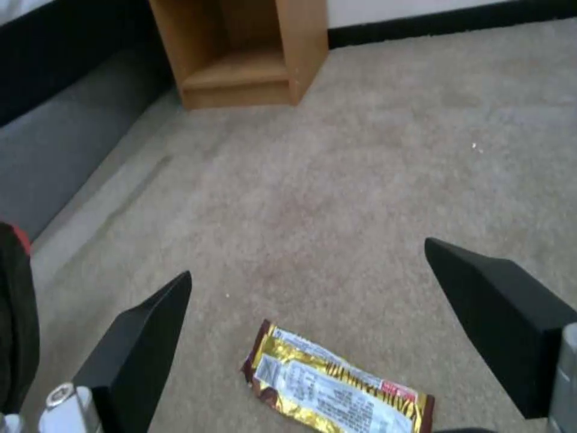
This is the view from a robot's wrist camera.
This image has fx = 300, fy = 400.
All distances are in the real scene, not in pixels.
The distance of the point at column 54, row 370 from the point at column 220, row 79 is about 63 cm.
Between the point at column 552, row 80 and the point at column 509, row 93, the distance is 8 cm.
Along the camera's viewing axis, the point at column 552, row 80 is 57 cm out.
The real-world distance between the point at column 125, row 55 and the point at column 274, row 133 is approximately 56 cm.
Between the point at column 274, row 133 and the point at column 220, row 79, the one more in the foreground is the point at column 274, row 133.
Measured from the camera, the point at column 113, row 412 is 8 cm away.
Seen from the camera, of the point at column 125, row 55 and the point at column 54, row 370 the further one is the point at column 125, row 55.
